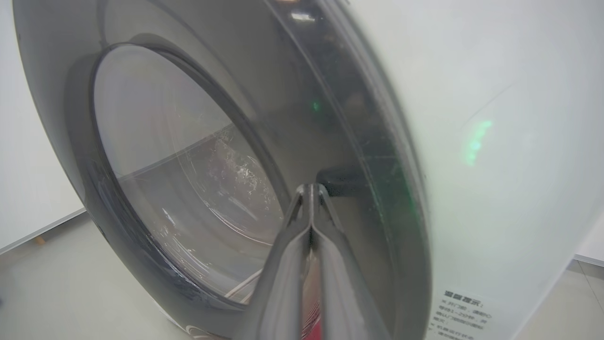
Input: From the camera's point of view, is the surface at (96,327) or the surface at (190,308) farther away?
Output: The surface at (96,327).
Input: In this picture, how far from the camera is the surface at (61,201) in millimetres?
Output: 724 millimetres.
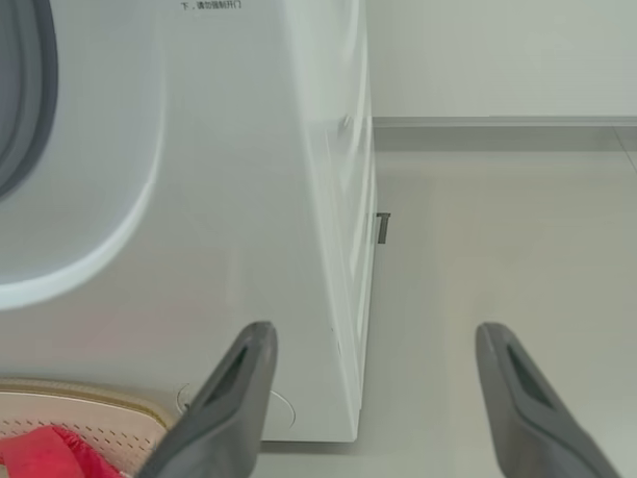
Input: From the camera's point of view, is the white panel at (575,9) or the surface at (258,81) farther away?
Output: The white panel at (575,9).
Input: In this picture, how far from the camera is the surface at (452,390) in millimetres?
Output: 562 millimetres.
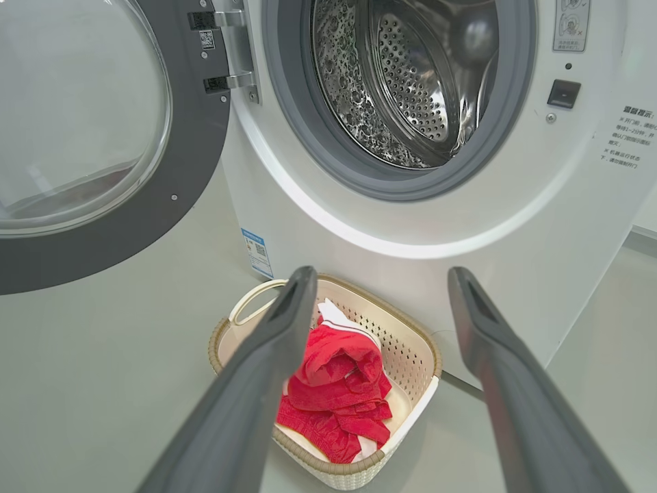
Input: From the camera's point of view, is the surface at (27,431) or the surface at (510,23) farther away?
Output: The surface at (27,431).
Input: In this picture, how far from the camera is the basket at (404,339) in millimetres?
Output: 486 millimetres.
